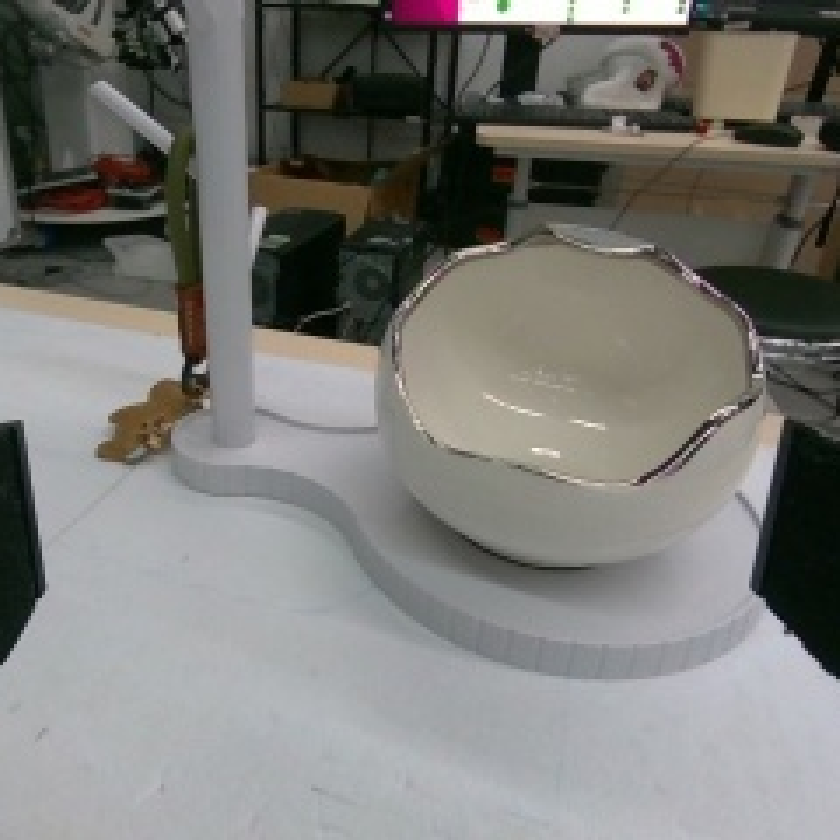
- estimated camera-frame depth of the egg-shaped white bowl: 0.319 meters
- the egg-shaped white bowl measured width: 0.121 meters
